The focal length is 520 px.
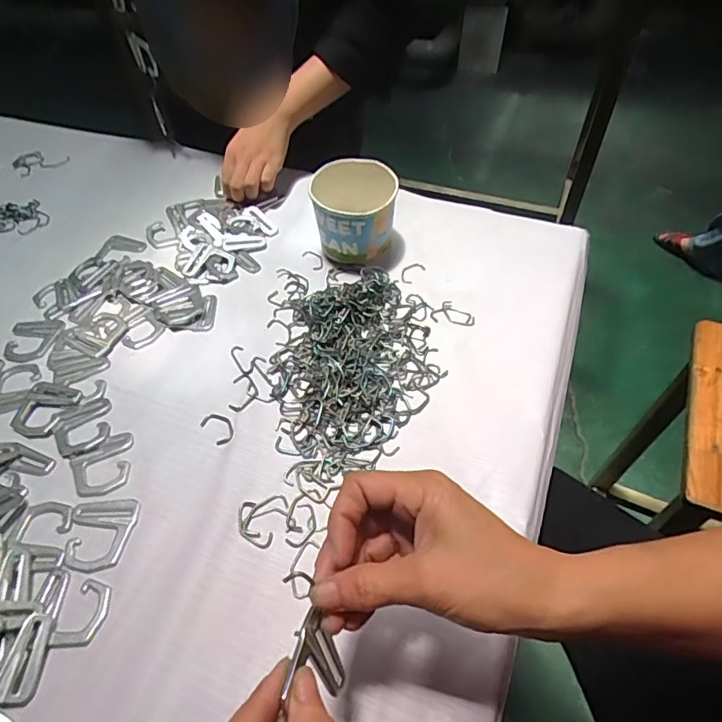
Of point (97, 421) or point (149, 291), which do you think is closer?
point (97, 421)

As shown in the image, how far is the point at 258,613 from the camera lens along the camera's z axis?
1.105 feet

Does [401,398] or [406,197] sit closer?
[401,398]

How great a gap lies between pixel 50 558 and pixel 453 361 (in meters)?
0.35

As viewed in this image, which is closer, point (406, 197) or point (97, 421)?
point (97, 421)

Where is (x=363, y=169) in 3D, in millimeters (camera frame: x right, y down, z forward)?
(3, -206, 554)

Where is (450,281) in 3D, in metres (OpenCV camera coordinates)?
(0.094, -0.083, 0.542)

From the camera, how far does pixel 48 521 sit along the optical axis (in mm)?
379

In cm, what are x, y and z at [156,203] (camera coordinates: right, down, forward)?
(-25.7, -19.8, 64.8)

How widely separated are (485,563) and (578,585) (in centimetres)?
4.2

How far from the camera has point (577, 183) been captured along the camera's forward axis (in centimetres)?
164.7

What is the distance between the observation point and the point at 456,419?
43.5 cm

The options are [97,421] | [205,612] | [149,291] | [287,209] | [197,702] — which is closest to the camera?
[197,702]

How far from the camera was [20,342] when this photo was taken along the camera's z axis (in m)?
0.50

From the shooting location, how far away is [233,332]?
1.643 ft

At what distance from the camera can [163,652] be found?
32.5cm

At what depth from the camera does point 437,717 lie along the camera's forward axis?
0.980ft

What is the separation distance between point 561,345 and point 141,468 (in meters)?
0.40

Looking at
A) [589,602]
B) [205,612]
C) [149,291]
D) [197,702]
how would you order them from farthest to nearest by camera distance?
[149,291], [205,612], [197,702], [589,602]

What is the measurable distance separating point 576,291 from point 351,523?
41.1 cm

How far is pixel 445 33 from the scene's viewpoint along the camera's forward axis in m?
2.48

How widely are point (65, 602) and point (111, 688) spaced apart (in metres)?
0.07

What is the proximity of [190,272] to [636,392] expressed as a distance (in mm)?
1382
